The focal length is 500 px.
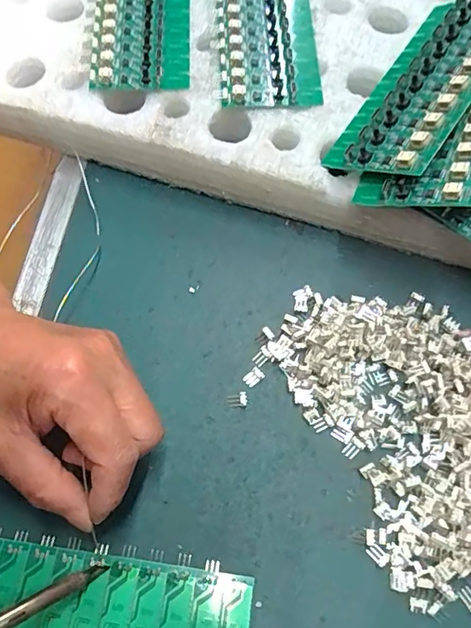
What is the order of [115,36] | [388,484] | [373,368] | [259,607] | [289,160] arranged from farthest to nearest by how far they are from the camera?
1. [115,36]
2. [289,160]
3. [373,368]
4. [388,484]
5. [259,607]

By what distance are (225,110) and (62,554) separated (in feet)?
0.895

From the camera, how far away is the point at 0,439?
0.673 ft

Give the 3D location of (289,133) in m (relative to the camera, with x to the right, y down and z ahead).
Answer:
(0.031, -0.107, 0.322)

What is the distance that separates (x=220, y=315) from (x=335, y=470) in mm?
111

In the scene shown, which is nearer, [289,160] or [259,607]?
[259,607]

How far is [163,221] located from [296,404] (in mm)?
146

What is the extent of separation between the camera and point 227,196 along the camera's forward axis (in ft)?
1.091

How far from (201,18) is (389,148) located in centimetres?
16.8

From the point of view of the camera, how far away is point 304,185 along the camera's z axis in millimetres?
306

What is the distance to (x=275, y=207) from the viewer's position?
32.7cm

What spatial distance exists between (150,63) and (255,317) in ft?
0.574

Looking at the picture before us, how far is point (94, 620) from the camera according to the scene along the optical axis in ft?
0.701

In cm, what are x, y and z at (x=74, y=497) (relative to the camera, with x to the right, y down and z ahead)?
(-7.3, 8.4, 21.5)

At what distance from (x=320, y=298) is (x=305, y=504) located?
0.391ft

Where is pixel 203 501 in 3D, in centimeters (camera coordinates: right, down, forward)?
(-1.6, 9.8, 25.0)

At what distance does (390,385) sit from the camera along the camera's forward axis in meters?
0.280

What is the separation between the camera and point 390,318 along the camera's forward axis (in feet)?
0.959

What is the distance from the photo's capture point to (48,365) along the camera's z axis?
19.9cm

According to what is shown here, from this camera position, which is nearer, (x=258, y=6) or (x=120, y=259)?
(x=120, y=259)

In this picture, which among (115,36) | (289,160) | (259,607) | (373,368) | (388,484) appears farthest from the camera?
(115,36)

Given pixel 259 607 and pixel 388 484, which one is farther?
pixel 388 484

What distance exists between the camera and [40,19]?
1.195 ft
